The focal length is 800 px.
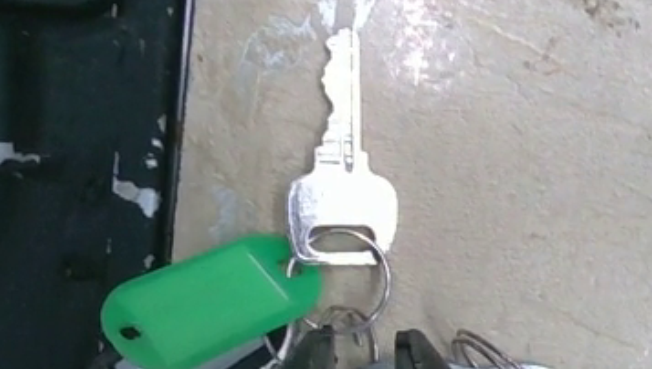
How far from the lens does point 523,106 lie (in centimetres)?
17.8

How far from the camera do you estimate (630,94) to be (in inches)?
6.99

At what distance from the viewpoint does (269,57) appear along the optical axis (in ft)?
0.590

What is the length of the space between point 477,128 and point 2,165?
0.104 m

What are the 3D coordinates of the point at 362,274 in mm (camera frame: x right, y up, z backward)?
(8, -20, -175)

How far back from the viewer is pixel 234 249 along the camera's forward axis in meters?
0.162

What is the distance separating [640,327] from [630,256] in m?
0.016

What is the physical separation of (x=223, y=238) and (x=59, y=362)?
4.3 cm

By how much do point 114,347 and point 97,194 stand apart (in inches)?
1.31

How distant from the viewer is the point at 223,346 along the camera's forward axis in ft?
0.514

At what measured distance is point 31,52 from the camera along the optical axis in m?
0.177

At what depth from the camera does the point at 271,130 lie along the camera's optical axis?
0.586ft

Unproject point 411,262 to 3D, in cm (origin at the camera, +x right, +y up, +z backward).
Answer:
(1.9, -1.7, -17.6)

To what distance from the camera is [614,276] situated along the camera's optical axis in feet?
0.573

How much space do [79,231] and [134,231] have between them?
12 mm

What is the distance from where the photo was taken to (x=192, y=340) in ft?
0.507

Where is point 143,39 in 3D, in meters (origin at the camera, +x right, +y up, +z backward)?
(-0.040, 0.032, -0.178)
